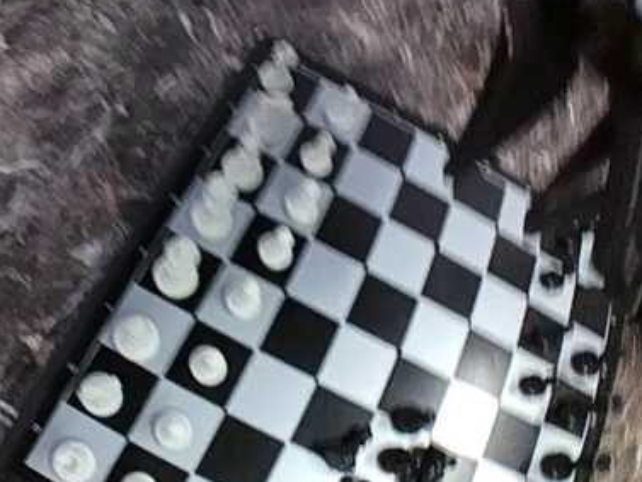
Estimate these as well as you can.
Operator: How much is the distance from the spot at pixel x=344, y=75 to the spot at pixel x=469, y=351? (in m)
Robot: 0.173 m
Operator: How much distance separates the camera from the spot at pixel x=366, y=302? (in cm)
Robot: 28.9 cm
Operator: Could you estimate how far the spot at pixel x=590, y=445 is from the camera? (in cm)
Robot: 30.1 cm
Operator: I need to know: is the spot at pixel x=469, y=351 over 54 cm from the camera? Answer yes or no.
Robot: No
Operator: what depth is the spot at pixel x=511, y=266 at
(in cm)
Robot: 32.5 cm
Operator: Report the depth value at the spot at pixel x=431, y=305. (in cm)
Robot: 30.0 cm
